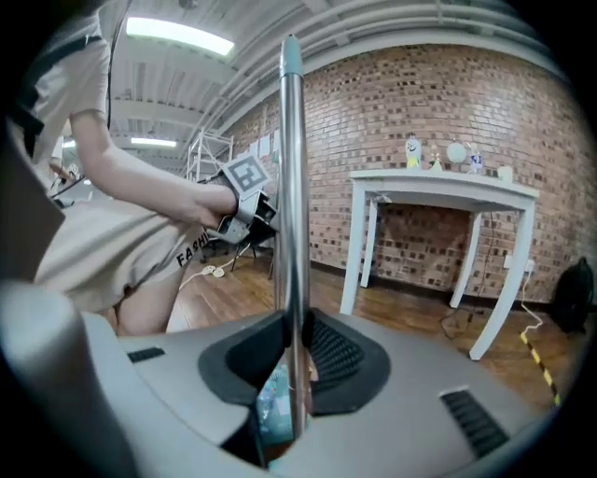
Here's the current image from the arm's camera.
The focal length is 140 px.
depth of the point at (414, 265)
0.88 m

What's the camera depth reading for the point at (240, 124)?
2.07 m

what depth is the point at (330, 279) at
1.22 m

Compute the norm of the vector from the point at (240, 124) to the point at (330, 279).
2.93 m

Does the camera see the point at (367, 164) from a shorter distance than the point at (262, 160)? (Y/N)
Y

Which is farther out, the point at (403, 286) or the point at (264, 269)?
the point at (264, 269)

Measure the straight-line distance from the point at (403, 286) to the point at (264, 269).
1.29 m

